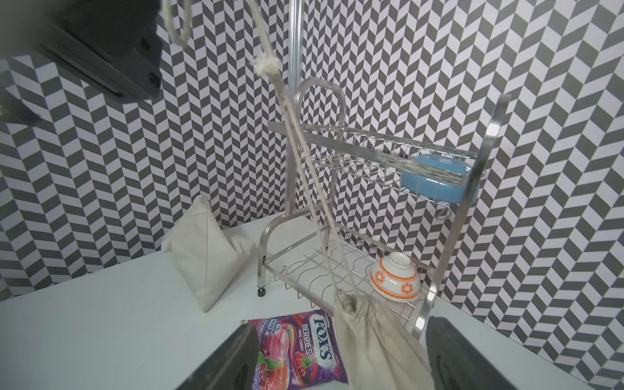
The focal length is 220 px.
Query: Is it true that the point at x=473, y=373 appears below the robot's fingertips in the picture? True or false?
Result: True.
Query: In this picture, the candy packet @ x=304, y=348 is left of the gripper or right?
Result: Left, as far as I can tell.
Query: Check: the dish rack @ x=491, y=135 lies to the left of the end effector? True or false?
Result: False
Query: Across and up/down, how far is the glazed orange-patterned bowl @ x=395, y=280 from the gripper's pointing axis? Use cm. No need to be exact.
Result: Go 14cm right and 25cm down.
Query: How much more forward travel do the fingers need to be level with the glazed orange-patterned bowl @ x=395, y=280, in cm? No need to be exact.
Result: 28cm ahead.
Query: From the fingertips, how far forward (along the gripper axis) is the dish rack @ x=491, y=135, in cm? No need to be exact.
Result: 19cm from the fingertips.
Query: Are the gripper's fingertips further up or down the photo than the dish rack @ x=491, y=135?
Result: The gripper's fingertips are further down in the photo.
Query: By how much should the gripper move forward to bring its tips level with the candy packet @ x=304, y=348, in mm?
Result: 165mm more.
